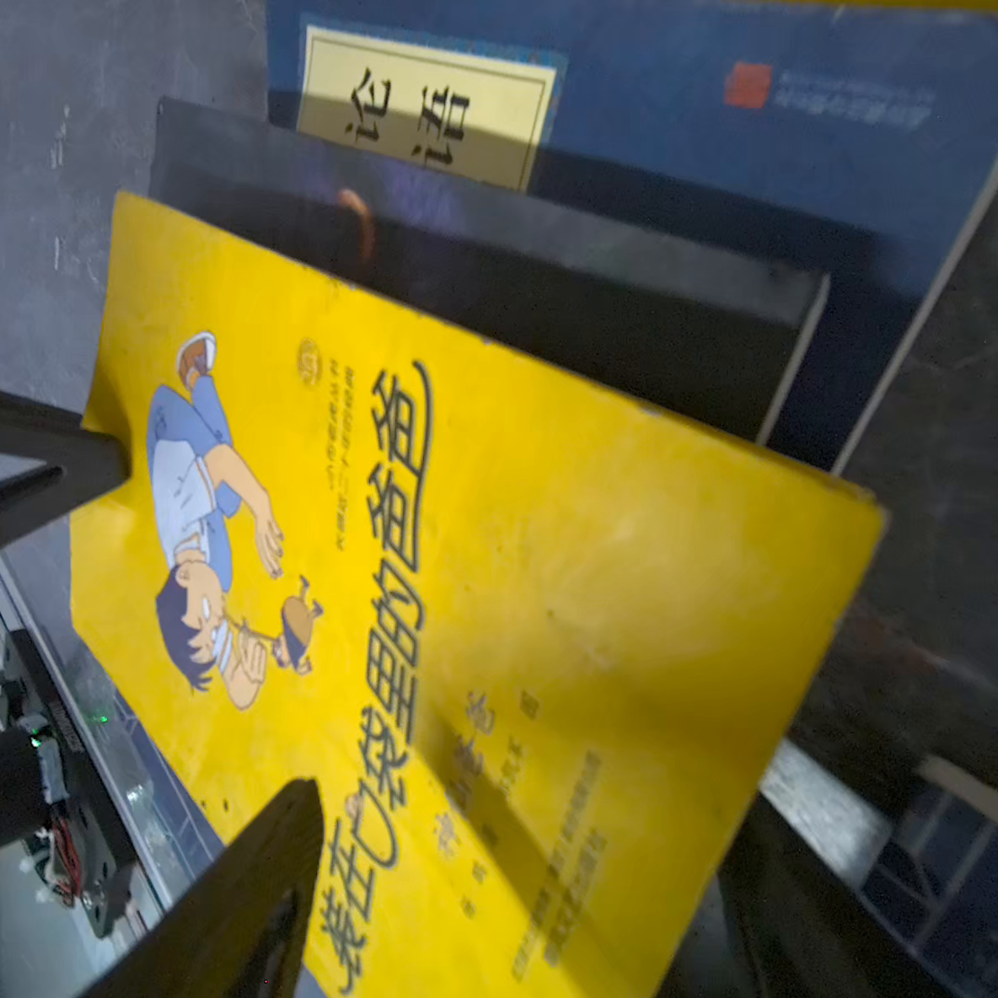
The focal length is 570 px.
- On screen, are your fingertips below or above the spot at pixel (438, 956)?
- Above.
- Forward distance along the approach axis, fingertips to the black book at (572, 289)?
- ~0.041 metres.
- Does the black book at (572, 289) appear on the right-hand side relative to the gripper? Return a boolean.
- True
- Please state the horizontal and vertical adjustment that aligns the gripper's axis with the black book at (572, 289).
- 0.010 metres right and 0.073 metres up.
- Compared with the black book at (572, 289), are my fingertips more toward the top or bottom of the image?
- Bottom.
